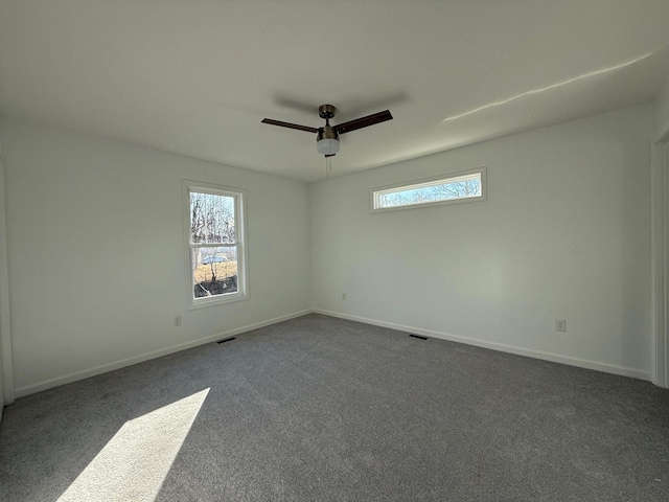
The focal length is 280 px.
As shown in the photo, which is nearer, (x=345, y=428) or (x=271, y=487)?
(x=271, y=487)

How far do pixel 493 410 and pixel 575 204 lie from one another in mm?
2266

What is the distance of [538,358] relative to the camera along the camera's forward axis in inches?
122

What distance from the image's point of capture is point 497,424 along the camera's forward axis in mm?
2014

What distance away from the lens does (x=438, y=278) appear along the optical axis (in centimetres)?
386

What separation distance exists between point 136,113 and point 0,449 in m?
2.70

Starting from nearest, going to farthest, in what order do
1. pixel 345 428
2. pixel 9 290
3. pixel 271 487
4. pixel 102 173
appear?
pixel 271 487 < pixel 345 428 < pixel 9 290 < pixel 102 173

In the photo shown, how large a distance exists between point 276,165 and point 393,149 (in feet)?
5.78

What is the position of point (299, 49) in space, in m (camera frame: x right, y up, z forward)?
(-0.22, 1.29, 1.77)

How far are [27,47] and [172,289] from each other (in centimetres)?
258

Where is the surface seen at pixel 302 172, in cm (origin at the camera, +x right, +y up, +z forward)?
(-53, 131, 461)

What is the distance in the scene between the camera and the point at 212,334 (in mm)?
3959

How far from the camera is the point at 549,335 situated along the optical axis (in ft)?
10.0

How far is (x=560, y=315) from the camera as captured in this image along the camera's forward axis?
3.00 m

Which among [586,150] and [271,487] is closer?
[271,487]

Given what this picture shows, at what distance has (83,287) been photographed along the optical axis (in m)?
2.91

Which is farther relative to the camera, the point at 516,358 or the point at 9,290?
the point at 516,358

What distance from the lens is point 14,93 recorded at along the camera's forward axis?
2.16 meters

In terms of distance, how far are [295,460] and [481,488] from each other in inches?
41.6

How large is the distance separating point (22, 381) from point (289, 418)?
2558mm

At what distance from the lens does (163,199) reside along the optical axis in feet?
11.5

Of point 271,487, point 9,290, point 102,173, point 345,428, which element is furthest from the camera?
point 102,173

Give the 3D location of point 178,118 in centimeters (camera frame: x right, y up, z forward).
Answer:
(-150, 127, 265)
